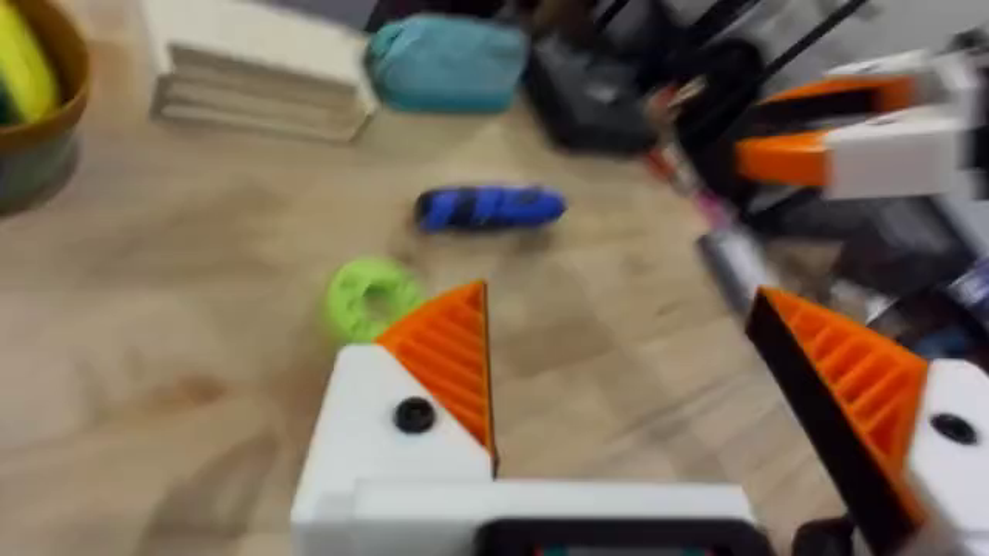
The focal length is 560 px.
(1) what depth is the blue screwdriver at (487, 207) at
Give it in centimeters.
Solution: Roughly 58.7 cm
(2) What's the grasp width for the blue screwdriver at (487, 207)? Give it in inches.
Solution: Roughly 1.9 in
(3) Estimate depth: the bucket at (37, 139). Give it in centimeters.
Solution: Roughly 30.5 cm
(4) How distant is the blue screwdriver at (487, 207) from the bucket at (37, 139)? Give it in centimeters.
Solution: Roughly 37.2 cm
